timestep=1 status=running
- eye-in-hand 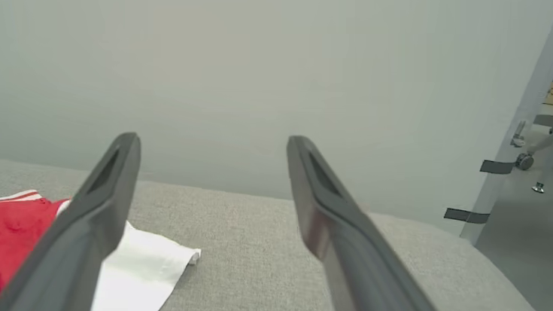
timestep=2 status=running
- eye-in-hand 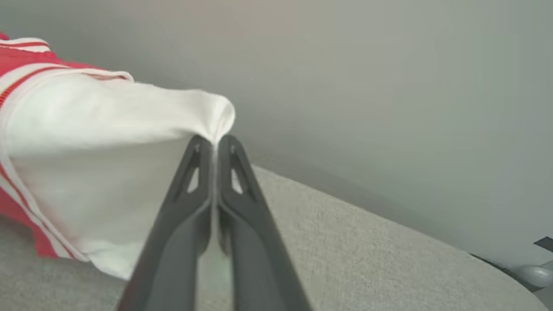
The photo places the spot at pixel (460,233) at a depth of 22.0 in.
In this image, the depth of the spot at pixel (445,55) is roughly 14.5 in.
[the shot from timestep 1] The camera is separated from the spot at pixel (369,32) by 20.5 in.
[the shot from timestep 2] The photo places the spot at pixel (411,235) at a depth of 13.9 in.
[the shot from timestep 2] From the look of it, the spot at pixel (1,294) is 7.6 in from the camera.
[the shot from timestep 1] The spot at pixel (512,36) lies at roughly 20.4 in from the camera.
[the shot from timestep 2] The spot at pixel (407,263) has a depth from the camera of 12.9 in.
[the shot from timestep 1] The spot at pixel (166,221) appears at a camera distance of 14.8 in.
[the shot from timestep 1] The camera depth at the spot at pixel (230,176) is 25.3 in.
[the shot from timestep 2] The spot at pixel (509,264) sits 22.6 in from the camera.
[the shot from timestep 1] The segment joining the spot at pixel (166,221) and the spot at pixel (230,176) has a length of 10.6 in.
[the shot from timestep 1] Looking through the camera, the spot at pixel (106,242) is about 3.2 in away.
